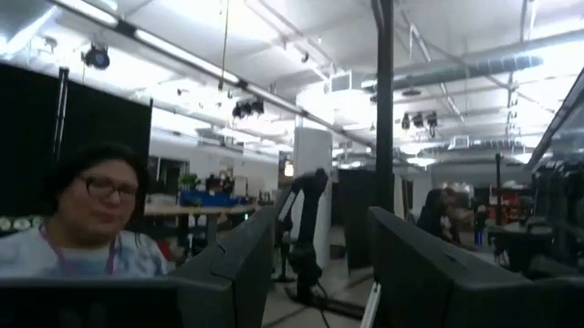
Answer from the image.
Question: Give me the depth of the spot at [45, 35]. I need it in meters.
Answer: It's roughly 3.269 m from the lens.

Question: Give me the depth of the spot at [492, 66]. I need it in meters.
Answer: It's roughly 3.457 m from the lens.

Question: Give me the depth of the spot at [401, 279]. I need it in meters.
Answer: It's roughly 0.079 m from the lens.

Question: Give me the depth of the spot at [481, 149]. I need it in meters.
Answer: It's roughly 4.531 m from the lens.

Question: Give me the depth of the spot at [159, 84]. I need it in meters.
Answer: It's roughly 4.267 m from the lens.

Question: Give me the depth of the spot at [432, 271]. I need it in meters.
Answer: It's roughly 0.064 m from the lens.

